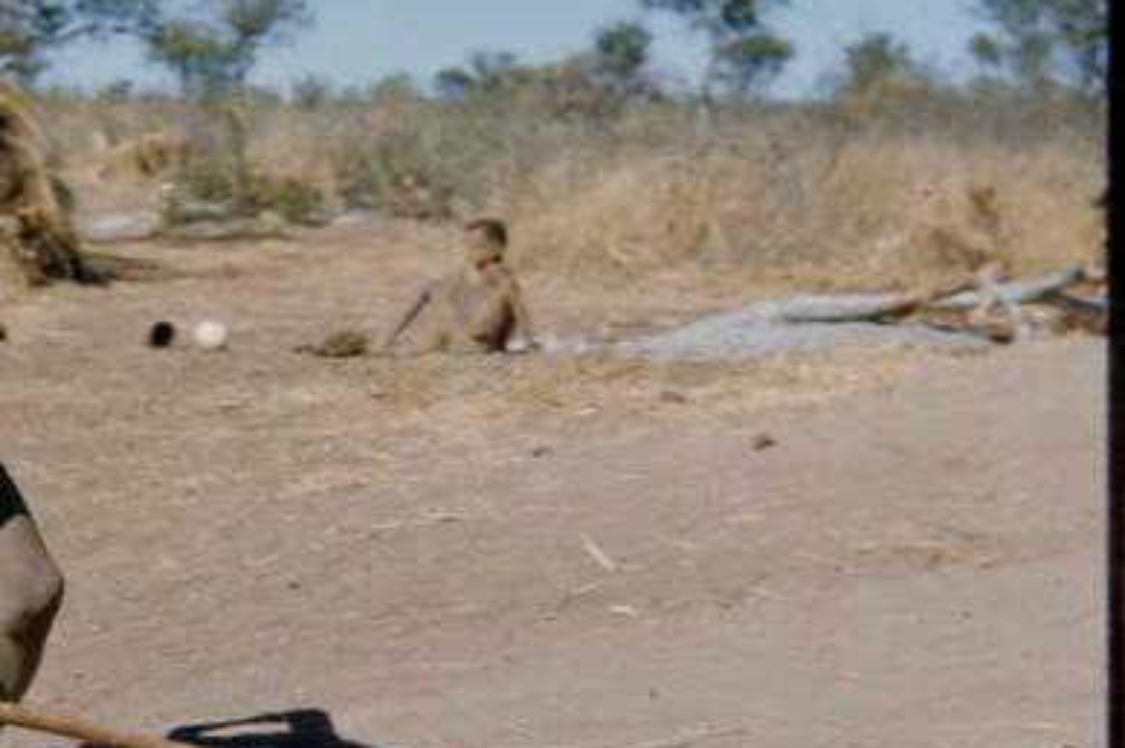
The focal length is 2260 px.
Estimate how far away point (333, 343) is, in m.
11.180
